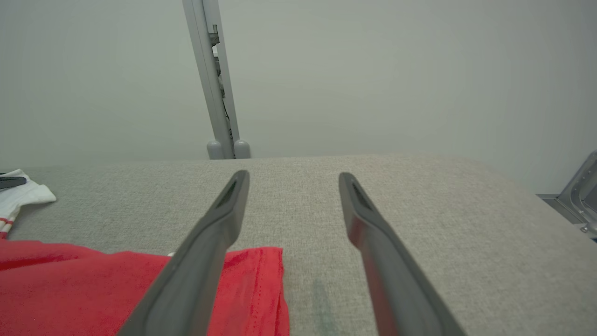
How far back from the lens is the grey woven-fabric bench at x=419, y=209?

Its depth is about 21.5 centimeters.

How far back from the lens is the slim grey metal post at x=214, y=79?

Its depth is about 50.7 centimeters.

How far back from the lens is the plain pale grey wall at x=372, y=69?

Its depth is about 48.4 centimeters.

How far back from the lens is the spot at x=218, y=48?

Its depth is about 46.7 centimeters.

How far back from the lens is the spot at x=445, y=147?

Its depth is about 58.1 centimeters.

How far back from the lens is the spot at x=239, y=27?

Its depth is about 44.5 centimeters.

